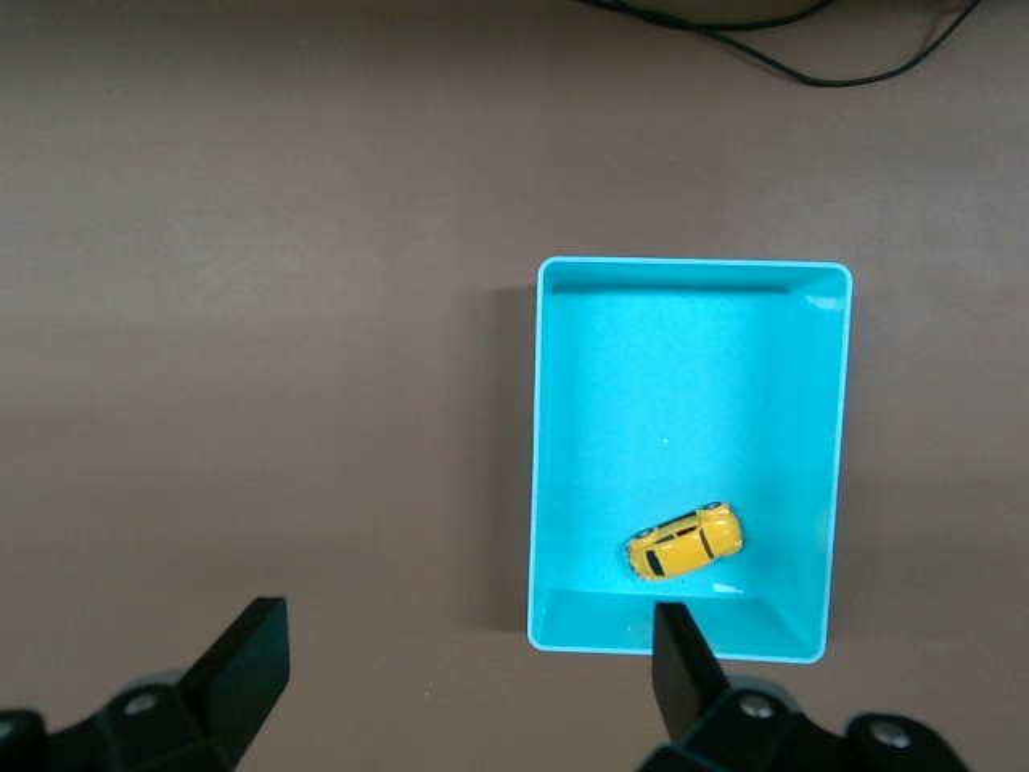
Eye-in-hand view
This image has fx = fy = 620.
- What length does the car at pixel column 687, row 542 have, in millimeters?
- 106 mm
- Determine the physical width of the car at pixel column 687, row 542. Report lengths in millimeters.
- 48 mm
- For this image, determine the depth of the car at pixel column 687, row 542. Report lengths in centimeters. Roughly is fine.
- 56 cm
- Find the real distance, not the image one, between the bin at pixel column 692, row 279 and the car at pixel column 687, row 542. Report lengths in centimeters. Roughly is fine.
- 24 cm
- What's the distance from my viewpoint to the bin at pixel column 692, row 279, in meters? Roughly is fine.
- 0.55 m
